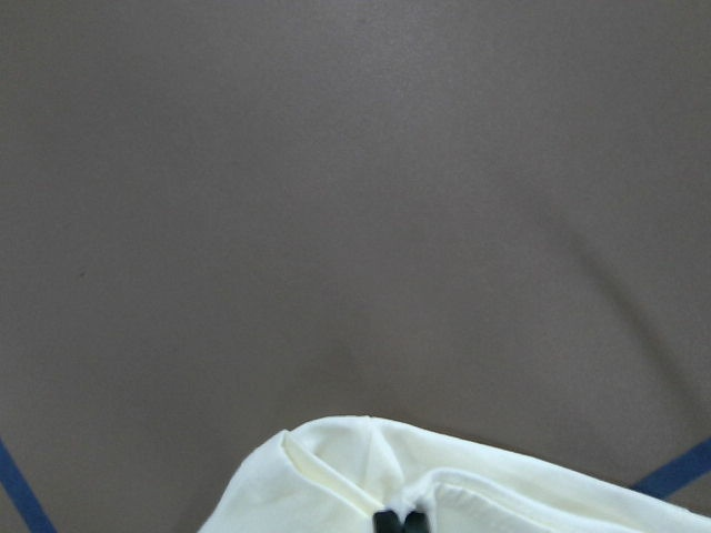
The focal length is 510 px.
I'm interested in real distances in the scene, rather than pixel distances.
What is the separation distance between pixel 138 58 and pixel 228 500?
18.2cm

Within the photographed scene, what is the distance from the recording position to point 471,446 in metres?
0.186

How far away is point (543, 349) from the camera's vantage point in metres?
0.191

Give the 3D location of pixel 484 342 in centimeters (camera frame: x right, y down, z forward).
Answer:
(4.8, 2.9, 19.4)

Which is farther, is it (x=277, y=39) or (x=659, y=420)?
(x=277, y=39)

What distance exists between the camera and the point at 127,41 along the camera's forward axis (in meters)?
0.216

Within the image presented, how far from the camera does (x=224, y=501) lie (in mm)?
193

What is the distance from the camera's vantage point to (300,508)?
0.611 ft

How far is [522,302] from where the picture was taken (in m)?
0.193

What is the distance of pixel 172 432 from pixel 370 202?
4.86 inches

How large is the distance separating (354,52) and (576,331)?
0.448 feet

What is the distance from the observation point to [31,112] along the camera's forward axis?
22.1cm

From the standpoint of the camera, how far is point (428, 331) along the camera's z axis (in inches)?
7.75

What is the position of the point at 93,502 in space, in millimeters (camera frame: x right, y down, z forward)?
(-110, 99, 214)

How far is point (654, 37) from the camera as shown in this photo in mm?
188

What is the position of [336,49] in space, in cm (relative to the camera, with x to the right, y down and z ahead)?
(-0.8, -8.6, 20.4)

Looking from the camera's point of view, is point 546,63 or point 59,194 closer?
point 546,63

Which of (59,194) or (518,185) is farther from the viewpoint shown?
(59,194)

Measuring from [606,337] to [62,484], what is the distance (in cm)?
22.7

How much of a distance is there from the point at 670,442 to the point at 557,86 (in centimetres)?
13.7

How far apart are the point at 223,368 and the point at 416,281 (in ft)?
0.279
